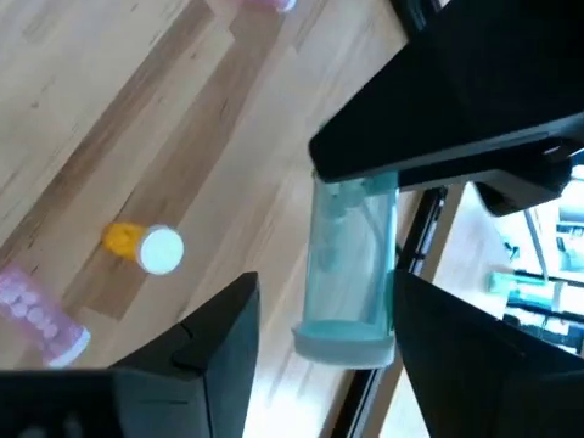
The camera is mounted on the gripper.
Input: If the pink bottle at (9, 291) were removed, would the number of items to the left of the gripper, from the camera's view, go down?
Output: Yes
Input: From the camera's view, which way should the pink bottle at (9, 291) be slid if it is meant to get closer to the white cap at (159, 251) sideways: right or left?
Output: Right
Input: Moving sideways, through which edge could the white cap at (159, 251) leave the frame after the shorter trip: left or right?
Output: Left
